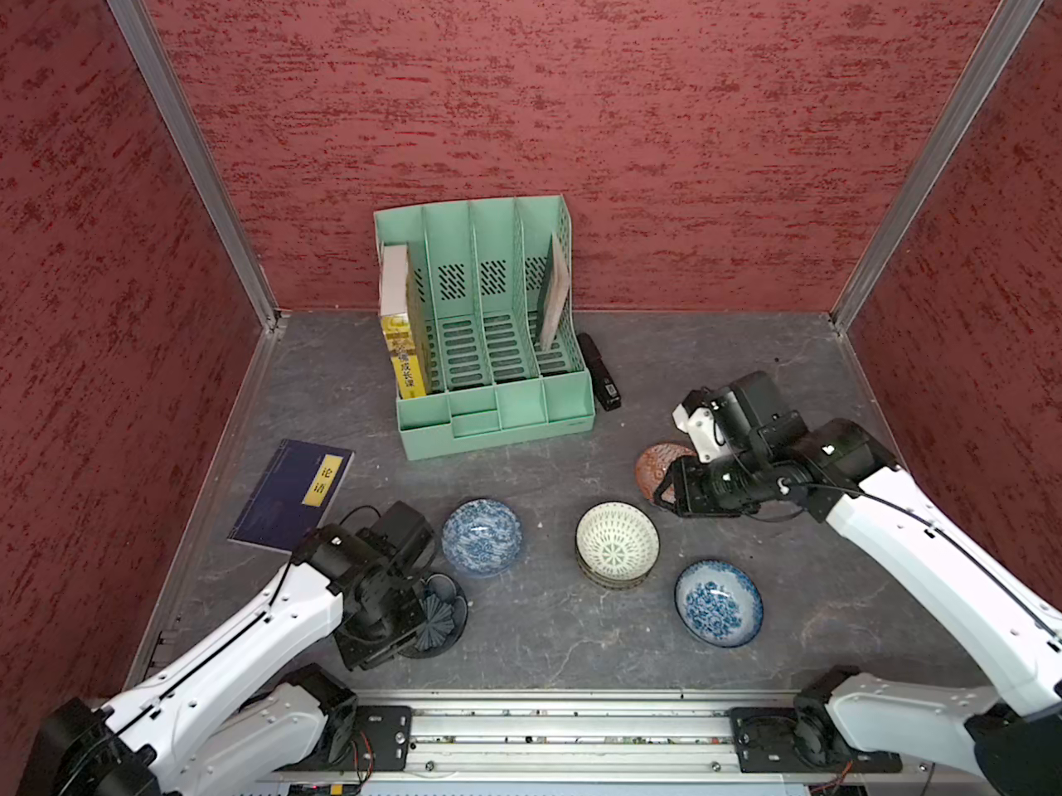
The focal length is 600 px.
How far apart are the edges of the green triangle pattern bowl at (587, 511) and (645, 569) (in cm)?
11.4
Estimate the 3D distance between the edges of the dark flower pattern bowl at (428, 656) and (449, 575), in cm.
10.9
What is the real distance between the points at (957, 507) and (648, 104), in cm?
79.5
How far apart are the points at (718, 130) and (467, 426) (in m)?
0.63
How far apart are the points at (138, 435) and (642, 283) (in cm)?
90.6
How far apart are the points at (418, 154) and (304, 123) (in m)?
0.18
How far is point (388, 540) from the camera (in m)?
0.65
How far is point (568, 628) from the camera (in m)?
0.85
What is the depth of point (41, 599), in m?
0.69
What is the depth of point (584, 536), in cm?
85.9
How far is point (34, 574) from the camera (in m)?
0.68
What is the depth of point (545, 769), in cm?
74.7
